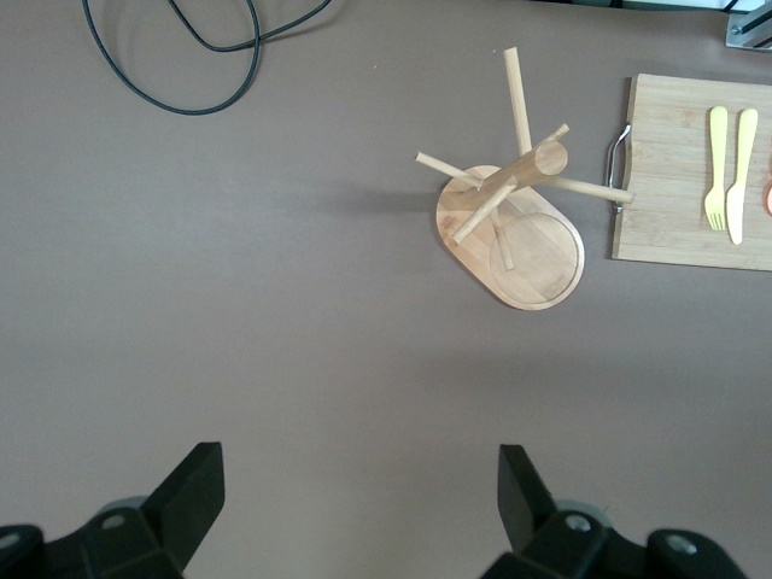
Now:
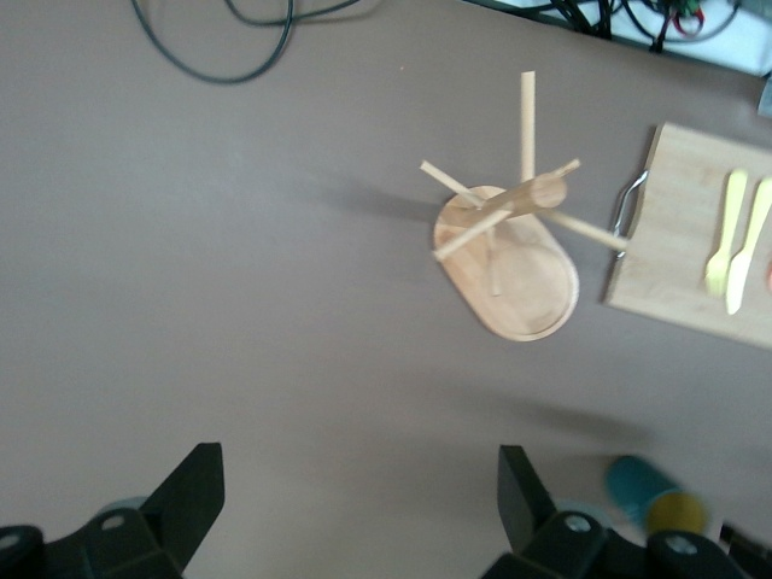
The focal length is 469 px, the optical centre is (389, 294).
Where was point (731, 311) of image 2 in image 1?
[736, 242]
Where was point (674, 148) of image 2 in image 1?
[652, 96]
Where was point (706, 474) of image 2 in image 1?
[739, 405]
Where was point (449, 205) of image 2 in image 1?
[445, 191]
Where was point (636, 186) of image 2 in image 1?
[622, 139]
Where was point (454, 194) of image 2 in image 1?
[450, 179]
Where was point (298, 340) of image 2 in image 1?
[323, 350]
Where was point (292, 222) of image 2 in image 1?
[296, 236]
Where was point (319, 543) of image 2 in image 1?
[379, 542]
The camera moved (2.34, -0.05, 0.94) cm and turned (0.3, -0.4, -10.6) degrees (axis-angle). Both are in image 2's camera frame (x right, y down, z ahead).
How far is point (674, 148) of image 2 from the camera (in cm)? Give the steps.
Match in image 1: (652, 96)
Lens distortion: small
Without the rotation = (652, 96) rotated by (-0.3, 0.4, 10.6) degrees = (688, 150)
Parallax in x = 688 − 674 = 14 px
Pixels from centre = 688 − 389 = 299 px
Depth = (focal length × move right − pixels from centre × move ahead) ÷ parallax = (469 × 2.34 − 299 × 0.94) ÷ 14 = (1097.46 − 281.06) ÷ 14 = 816.4 ÷ 14 = 58.3 cm
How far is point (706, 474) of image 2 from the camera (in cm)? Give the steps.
Match in image 1: (739, 405)
Lens distortion: small
Without the rotation = (739, 405) rotated by (-0.3, 0.4, 10.6) degrees = (718, 471)
Parallax in x = 718 − 706 = 12 px
Pixels from centre = 718 − 389 = 329 px
Depth = (focal length × move right − pixels from centre × move ahead) ÷ parallax = (469 × 2.34 − 329 × 0.94) ÷ 12 = (1097.46 − 309.26) ÷ 12 = 788.2 ÷ 12 = 65.7 cm
